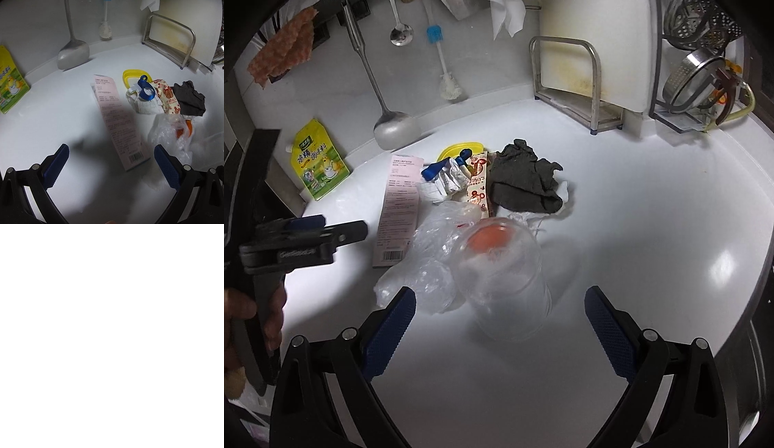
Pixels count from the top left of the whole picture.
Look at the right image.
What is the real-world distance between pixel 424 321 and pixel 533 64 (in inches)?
20.44

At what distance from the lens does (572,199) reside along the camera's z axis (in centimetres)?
23.9

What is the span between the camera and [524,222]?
8.30 inches

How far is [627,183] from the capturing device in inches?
9.52

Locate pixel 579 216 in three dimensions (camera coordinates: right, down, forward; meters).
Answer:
(0.088, -0.021, 0.224)

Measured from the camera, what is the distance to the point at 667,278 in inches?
6.43

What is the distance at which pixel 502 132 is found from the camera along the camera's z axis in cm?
35.3

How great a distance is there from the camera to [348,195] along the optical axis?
34.2 cm

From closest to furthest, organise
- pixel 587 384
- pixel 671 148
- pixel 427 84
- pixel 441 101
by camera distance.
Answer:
pixel 587 384 → pixel 671 148 → pixel 427 84 → pixel 441 101

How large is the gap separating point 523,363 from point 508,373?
1.6 cm

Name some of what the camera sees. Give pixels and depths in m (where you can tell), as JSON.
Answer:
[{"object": "crumpled clear plastic bag", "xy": [434, 262]}, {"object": "clear plastic cup", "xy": [506, 286]}, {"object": "printed wrapper", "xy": [479, 183], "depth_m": 0.226}, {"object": "dark grey cloth", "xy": [523, 180], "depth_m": 0.207}, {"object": "steel rack", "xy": [595, 94], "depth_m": 0.253}, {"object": "colander", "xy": [705, 73]}]

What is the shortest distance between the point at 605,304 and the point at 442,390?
0.506ft

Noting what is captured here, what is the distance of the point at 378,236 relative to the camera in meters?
0.239

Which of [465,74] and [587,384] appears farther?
[465,74]

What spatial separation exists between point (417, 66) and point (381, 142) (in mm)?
176

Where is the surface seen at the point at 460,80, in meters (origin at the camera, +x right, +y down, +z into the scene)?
(-0.087, -0.332, 0.362)

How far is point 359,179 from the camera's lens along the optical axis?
1.207 feet

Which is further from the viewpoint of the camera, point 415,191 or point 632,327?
point 415,191
